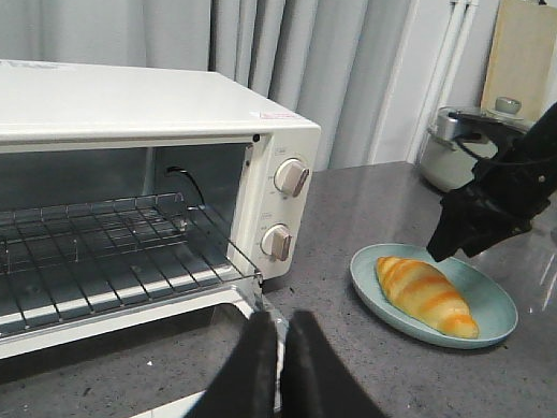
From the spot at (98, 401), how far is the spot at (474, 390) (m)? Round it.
approx. 0.35 meters
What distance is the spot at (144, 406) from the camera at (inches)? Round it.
approx. 17 inches
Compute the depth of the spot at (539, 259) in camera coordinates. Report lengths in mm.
approx. 822 millimeters
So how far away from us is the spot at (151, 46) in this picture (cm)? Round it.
approx. 71 centimeters
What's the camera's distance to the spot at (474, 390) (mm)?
approx. 522 millimeters
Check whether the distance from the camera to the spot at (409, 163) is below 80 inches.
yep
